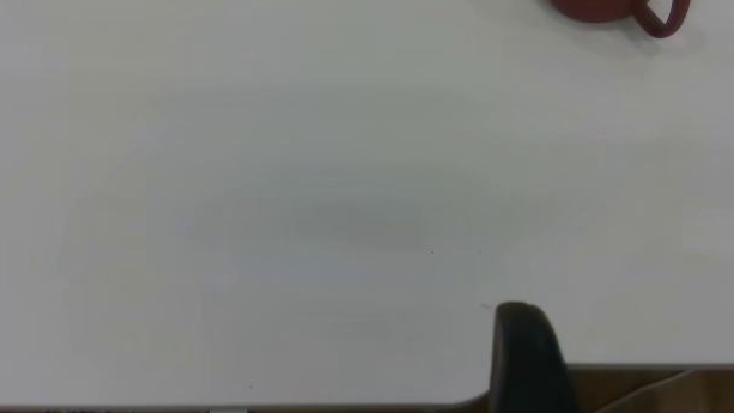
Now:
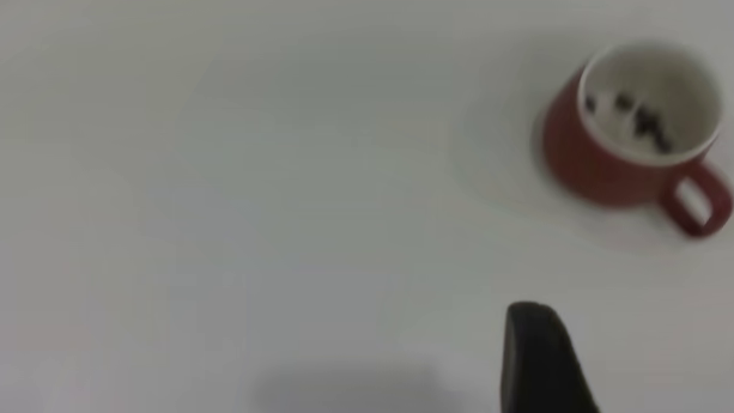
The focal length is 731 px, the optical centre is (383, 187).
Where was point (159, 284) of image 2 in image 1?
[211, 59]
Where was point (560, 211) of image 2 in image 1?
[556, 24]
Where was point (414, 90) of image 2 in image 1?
out of view
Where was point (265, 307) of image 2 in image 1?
[301, 81]
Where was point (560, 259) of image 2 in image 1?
[555, 59]
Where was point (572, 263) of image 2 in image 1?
[565, 63]
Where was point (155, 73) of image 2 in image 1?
out of view
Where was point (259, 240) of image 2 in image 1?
[298, 32]
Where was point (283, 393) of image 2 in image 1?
[314, 144]
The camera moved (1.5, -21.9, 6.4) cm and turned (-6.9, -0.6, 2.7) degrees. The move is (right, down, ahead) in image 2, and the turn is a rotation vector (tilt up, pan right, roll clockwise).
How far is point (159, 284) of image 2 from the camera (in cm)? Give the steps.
Match in image 1: (211, 59)
Lens distortion: small
Corrected for the turn = (211, 59) rotated by (6.9, 0.6, -2.7) degrees = (206, -25)
Shift in y = -25 - 284 = -309 px
Pixels from centre = -25 - 187 = -212 px
Depth = (focal length · move down - pixels from centre · move ahead) / shift = (731 · (-21.9) - (-212) · 6.4) / (-309) = (-16008.9 - (-1356.8)) / (-309) = -14652.1 / (-309) = 47.4 cm
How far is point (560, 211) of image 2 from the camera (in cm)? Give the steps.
Match in image 1: (556, 24)
Lens distortion: small
Corrected for the turn = (556, 24) rotated by (6.9, 0.6, -2.7) degrees = (560, -81)
Shift in y = -81 - 211 = -292 px
Pixels from centre = -81 - 187 = -268 px
Depth = (focal length · move down - pixels from centre · move ahead) / shift = (731 · (-21.9) - (-268) · 6.4) / (-292) = (-16008.9 - (-1715.2)) / (-292) = -14293.7 / (-292) = 49.0 cm
